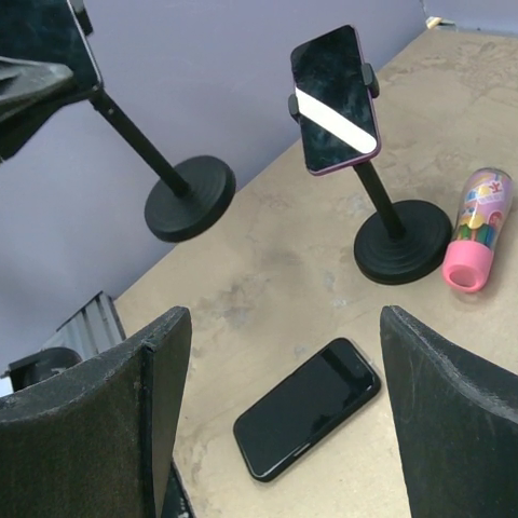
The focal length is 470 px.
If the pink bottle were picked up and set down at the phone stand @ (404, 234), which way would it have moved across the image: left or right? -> left
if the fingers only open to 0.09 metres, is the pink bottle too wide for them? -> no
